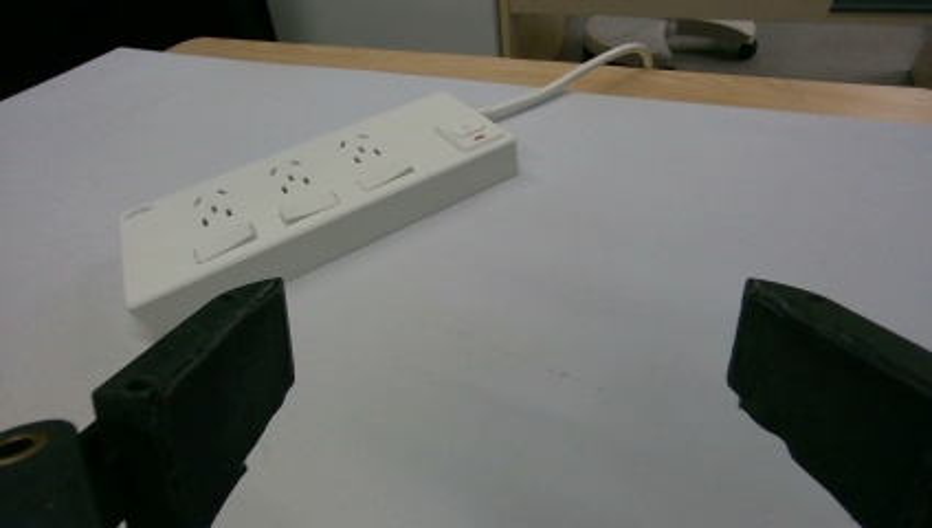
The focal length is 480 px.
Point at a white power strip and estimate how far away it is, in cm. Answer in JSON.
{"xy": [275, 216], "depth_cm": 24.5}
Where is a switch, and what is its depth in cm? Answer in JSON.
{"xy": [238, 236], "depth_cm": 23.3}
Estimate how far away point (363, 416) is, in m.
0.184
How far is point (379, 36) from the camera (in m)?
1.559
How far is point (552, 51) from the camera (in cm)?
176.9
